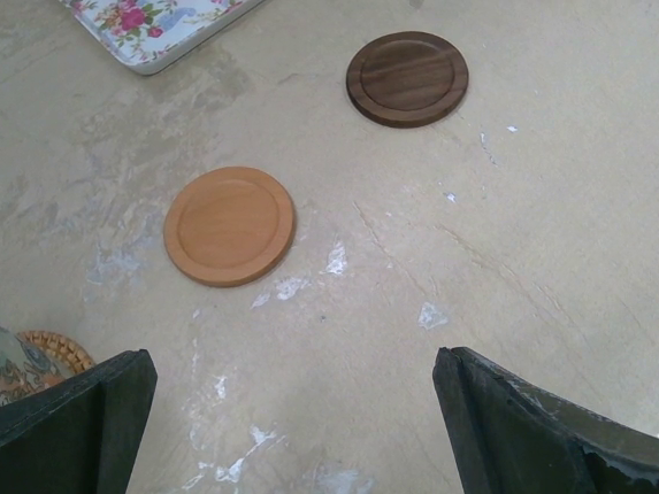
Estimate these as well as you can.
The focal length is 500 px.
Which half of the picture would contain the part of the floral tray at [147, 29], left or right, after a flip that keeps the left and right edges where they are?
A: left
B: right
A
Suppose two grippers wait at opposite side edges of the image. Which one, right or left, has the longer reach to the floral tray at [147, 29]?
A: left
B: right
B
